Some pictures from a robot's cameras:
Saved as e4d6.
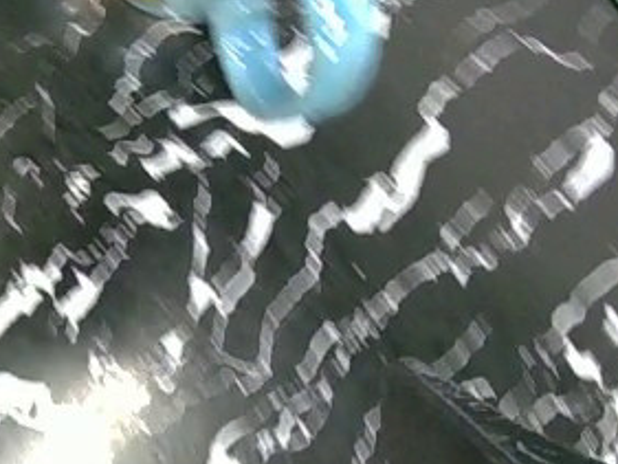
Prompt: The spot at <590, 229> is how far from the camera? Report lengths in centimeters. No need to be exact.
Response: approx. 36 cm

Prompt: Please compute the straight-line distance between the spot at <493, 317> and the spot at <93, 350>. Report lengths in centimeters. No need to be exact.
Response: approx. 15 cm

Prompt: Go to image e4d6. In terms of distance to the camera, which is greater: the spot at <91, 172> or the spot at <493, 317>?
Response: the spot at <493, 317>

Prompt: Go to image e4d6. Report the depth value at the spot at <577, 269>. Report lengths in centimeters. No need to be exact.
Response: approx. 35 cm

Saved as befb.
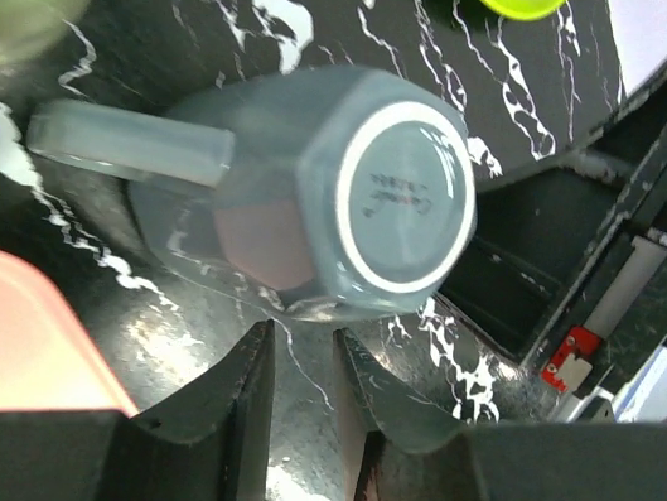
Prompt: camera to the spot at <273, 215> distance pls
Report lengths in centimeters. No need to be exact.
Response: approx. 12 cm

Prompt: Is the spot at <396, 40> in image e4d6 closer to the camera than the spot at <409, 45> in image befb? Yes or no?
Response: no

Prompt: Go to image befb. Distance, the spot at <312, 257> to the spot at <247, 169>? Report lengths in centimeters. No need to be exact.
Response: approx. 3 cm

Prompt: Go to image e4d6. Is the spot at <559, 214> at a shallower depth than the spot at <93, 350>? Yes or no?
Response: no

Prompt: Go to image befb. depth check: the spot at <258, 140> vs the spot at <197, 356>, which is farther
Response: the spot at <197, 356>

